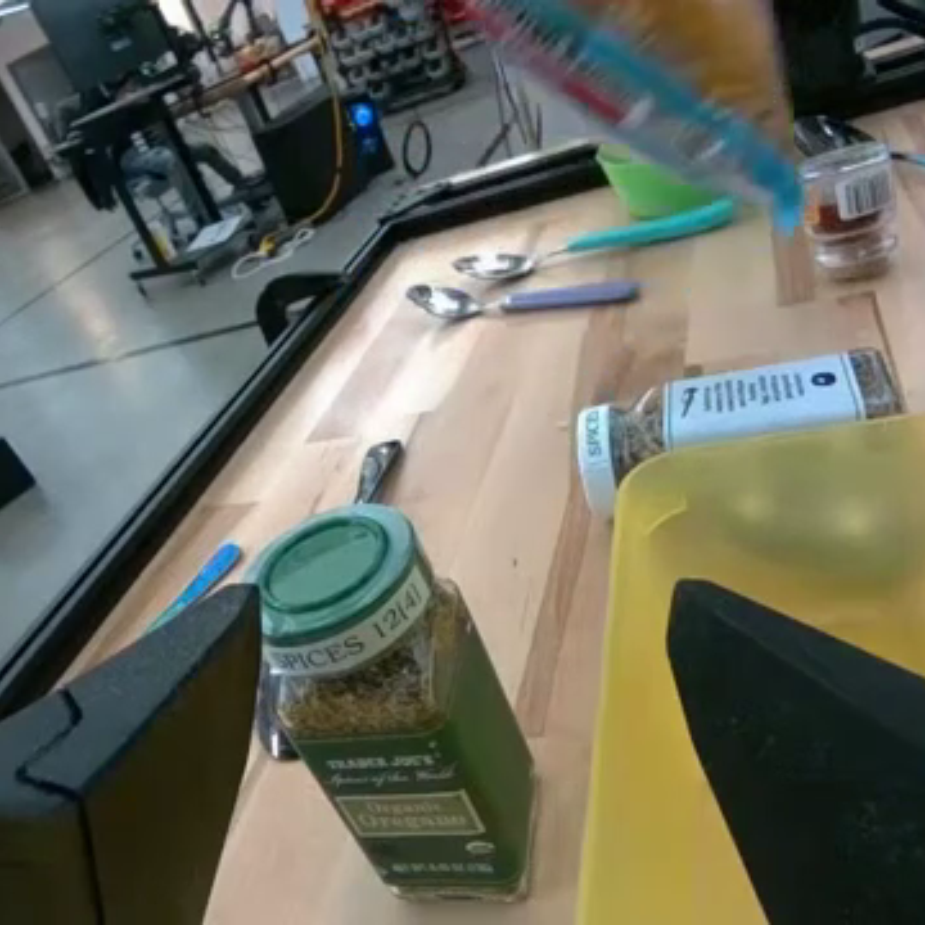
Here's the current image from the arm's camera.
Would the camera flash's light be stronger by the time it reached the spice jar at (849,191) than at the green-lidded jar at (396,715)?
No
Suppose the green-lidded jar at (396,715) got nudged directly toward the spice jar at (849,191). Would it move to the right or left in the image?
Right
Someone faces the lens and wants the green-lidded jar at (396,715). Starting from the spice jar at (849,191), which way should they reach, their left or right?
Right
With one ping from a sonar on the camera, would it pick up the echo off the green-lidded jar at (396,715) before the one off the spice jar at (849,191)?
Yes
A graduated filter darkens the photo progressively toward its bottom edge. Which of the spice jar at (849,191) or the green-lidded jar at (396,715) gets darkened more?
The green-lidded jar
